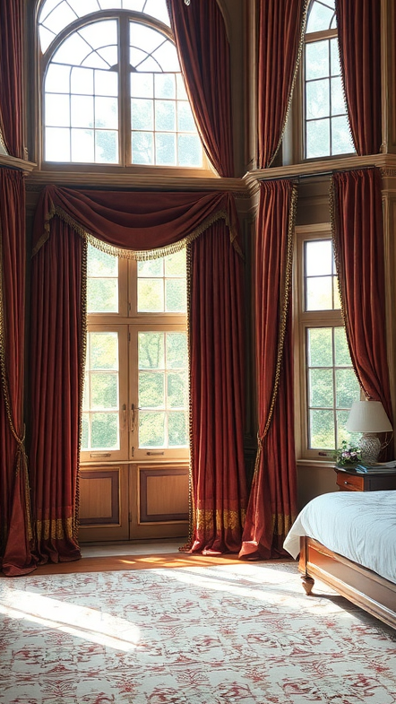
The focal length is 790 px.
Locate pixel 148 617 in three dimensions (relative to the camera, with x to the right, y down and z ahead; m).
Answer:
(-0.32, 1.67, 5.08)

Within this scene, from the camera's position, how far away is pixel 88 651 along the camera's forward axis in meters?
4.46

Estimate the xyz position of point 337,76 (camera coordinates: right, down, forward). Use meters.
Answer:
(1.25, -2.47, 7.04)

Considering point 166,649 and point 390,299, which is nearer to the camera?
point 166,649

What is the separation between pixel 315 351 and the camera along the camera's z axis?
704cm

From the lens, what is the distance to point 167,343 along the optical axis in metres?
7.28

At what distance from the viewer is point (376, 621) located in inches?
196

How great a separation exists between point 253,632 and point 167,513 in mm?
2569

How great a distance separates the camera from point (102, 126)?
7239 millimetres

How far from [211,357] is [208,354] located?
8 centimetres

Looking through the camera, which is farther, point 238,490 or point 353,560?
point 238,490

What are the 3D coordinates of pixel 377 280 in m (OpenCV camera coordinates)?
(1.48, -0.59, 6.53)

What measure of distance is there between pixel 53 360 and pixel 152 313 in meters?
1.08

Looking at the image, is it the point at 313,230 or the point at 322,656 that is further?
the point at 313,230

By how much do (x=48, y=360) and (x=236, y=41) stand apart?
3.44 meters

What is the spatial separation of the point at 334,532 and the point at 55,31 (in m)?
5.05

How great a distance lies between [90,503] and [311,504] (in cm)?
233

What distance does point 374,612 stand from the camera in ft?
14.9

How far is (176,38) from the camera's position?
23.4 feet

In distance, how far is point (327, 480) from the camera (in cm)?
693

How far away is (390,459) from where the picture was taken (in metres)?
6.46
